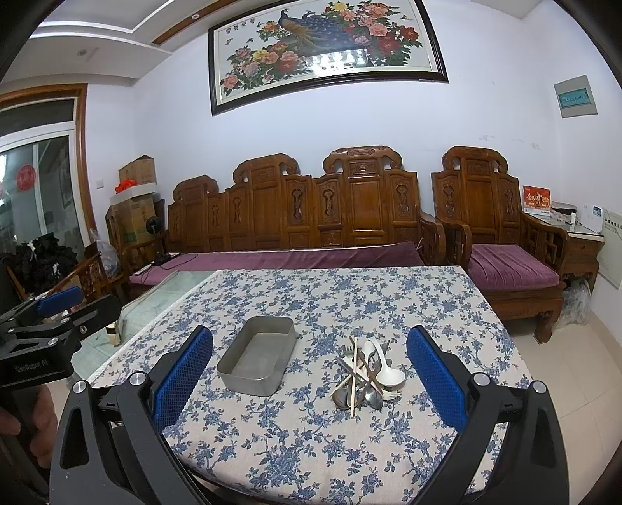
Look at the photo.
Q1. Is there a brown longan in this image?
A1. Nope.

Q2. From this vantage point, how far off is the white spoon in mm? Just the number. Don't guess: give absent if it isn't shown.
A2. 419

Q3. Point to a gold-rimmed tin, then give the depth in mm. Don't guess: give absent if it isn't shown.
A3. absent

Q4. Give the pixel coordinates of the flowered tablecloth. Don't guess: give absent if it isn't shown.
A4. (x=311, y=446)

Q5. How far are the table at (x=446, y=310) and the spot at pixel (x=191, y=261) from each other in mm? Just the number. Don't guess: give absent if it isn't shown.
A5. 1692

